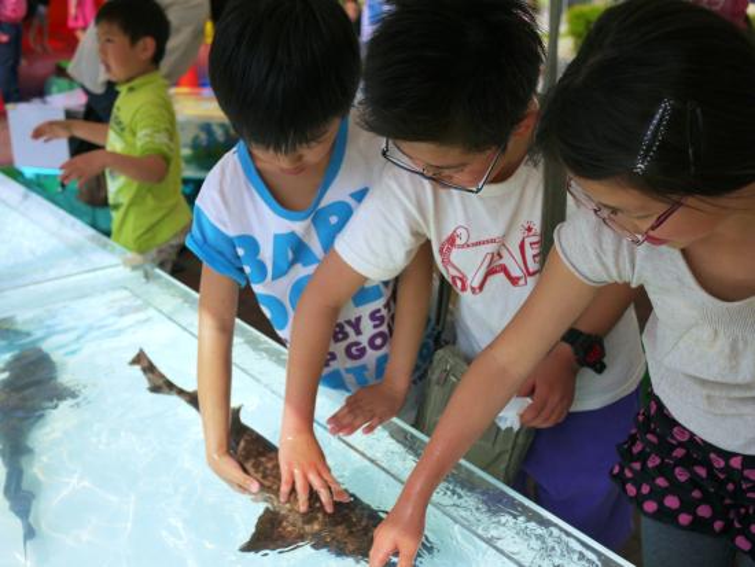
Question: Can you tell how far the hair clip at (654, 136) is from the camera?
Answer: 0.99 m.

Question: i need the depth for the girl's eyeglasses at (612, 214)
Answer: 1.08 m.

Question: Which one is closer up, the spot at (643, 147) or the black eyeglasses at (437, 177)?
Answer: The spot at (643, 147).

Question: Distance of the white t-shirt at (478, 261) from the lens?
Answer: 1.35 m.

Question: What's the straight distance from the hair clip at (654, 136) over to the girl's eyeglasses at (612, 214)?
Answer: 0.11 m.

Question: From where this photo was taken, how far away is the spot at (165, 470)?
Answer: 1.37 m.

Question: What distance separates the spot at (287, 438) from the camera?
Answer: 1.35 m.

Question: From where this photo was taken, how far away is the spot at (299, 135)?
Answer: 1.24 m.

